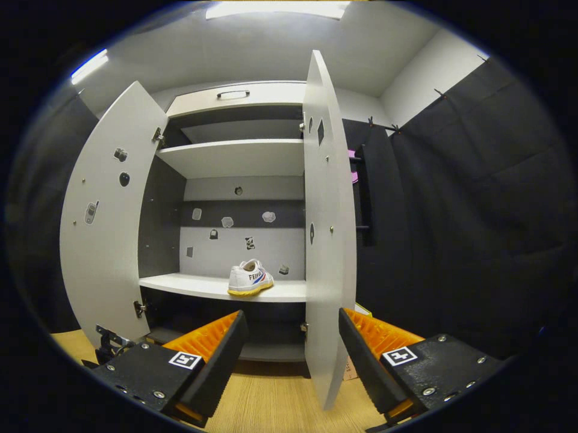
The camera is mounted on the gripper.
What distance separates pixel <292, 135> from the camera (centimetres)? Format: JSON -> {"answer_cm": 71.1}
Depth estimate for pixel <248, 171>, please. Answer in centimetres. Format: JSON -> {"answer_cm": 72.2}
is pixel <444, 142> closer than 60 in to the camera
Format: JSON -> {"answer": true}
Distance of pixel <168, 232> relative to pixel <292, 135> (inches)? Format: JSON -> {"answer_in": 25.3}
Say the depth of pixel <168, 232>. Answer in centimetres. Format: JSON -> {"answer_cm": 61.7}
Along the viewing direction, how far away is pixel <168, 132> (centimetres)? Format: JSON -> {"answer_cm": 53.1}
